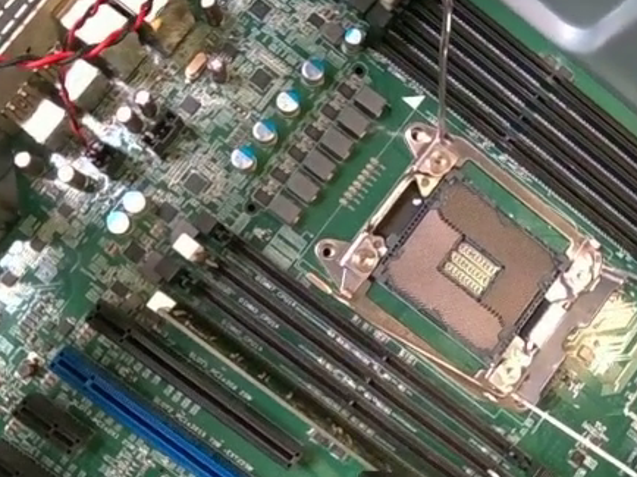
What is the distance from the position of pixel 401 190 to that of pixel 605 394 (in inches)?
4.51

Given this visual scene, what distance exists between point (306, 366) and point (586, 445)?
0.378 ft

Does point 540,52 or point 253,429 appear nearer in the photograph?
point 253,429

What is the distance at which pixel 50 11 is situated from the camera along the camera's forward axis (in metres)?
0.19

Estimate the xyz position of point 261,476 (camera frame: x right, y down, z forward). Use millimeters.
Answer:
(-21, 89, 211)

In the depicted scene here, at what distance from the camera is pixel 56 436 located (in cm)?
19.8

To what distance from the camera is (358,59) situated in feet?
0.74

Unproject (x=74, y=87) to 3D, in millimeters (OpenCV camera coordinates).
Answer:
(-83, -51, 204)

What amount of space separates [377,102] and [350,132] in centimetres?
1.5

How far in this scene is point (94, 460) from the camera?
0.21m

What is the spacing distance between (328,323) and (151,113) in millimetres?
100

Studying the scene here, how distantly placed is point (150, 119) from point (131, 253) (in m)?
0.05

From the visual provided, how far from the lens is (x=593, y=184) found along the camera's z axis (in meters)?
0.22

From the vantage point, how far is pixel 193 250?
0.20 meters

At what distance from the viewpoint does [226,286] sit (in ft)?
0.70

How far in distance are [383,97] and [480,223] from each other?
2.37 inches

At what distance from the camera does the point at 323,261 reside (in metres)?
0.22

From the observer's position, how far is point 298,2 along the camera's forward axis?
0.23 m

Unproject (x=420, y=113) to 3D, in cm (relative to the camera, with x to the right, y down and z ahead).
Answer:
(4.0, -4.8, 22.5)

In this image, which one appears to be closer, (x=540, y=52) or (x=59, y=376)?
(x=59, y=376)
